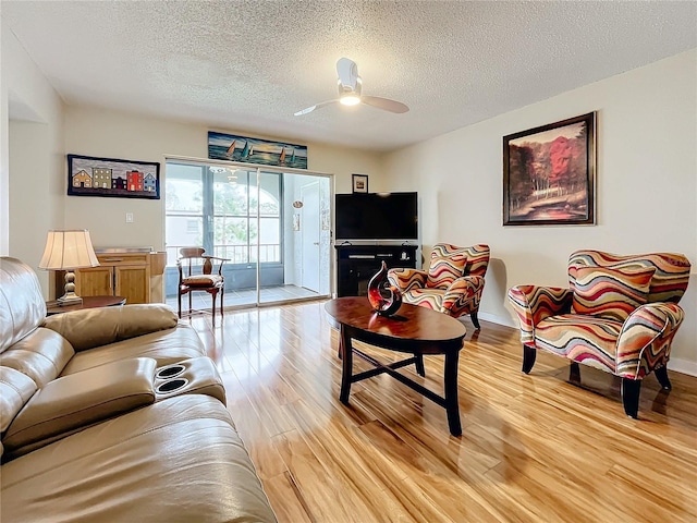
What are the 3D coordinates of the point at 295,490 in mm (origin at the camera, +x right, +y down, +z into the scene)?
(-221, 961, 1408)

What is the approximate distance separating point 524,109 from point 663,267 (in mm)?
2190

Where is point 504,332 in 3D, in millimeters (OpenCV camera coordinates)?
(1710, 781, 3678)

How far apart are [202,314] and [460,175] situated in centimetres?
398

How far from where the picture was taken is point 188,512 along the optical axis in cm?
68

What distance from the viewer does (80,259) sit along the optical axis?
2.44 m

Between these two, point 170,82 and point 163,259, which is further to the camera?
point 163,259

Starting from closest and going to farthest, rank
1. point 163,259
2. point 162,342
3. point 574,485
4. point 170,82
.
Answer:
point 574,485 → point 162,342 → point 170,82 → point 163,259

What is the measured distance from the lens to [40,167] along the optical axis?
124 inches

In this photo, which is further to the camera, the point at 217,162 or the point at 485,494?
the point at 217,162

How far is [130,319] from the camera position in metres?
1.99

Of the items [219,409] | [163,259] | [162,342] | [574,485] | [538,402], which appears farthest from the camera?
[163,259]

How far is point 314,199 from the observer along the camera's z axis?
608 cm

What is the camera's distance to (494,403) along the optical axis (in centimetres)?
212

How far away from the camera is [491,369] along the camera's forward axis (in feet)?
8.73

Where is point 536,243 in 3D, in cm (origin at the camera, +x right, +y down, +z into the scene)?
(205, -20, 366)

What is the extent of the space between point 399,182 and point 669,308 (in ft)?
13.4

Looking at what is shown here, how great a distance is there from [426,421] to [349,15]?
255cm

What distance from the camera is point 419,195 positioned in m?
5.21

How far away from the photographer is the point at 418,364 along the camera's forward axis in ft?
8.33

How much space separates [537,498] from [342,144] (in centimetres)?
497

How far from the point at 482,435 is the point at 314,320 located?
2.66m

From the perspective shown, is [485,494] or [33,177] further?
[33,177]
